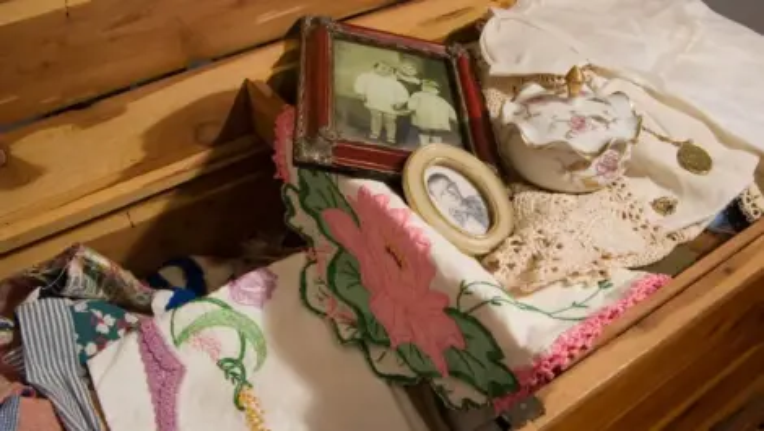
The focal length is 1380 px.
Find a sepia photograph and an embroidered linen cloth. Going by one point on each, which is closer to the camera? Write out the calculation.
Sepia photograph: pixel (392, 96), depth ≈ 140.1 cm
Embroidered linen cloth: pixel (434, 295), depth ≈ 121.6 cm
Comparison: 121.6 < 140.1
Answer: embroidered linen cloth
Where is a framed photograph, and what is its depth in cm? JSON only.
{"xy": [382, 100], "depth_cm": 139.0}
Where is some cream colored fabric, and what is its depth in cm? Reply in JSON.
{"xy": [657, 111], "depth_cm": 144.5}
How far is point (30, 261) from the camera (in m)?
1.396
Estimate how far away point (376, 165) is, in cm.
130.3
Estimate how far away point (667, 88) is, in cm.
146.2
